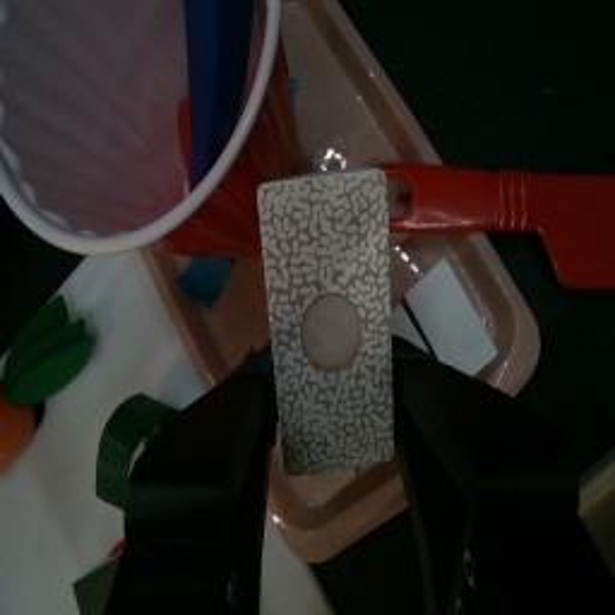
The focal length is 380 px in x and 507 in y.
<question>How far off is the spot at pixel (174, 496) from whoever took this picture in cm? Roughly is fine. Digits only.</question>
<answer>7</answer>
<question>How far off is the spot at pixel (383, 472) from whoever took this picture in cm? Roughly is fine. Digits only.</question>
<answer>18</answer>
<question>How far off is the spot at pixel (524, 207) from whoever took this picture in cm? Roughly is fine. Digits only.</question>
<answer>17</answer>
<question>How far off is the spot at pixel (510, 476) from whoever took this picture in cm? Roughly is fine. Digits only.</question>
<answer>7</answer>
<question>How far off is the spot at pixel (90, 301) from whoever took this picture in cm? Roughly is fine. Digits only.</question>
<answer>22</answer>
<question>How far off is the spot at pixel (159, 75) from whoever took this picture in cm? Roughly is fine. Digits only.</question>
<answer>16</answer>
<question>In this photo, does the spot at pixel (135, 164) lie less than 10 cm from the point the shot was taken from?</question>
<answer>No</answer>
